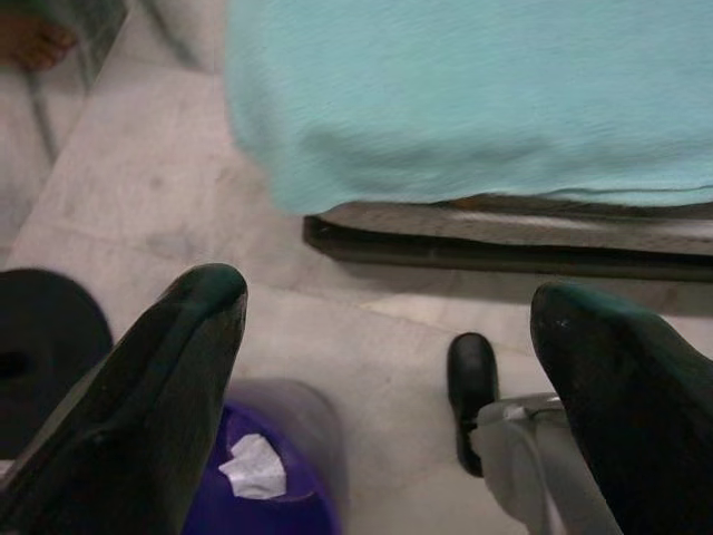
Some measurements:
**I need the width of the white tissue at pixel x=256, y=474.**
2.8 in

**How far from the camera would you say the black shoe at pixel x=471, y=357 is?**
23.8 in

